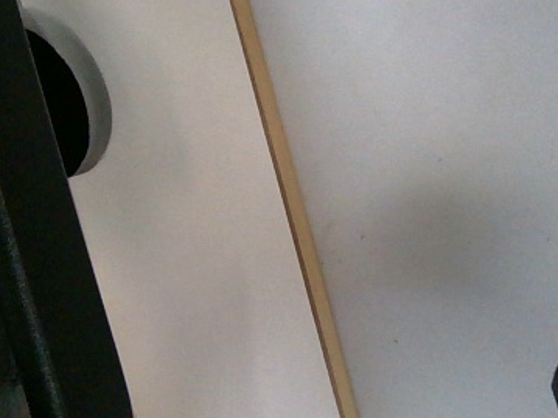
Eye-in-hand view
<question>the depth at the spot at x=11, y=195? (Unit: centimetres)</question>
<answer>roughly 8.4 cm</answer>
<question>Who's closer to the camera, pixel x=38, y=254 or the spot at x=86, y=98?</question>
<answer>pixel x=38, y=254</answer>
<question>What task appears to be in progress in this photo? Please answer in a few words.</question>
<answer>No clear task is visible.</answer>
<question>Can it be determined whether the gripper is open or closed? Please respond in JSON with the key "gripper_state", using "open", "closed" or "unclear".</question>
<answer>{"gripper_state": "unclear"}</answer>
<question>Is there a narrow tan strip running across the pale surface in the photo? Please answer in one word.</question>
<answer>Yes</answer>
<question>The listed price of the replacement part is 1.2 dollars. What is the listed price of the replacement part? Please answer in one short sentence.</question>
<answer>The listed price is 1.2 dollars.</answer>
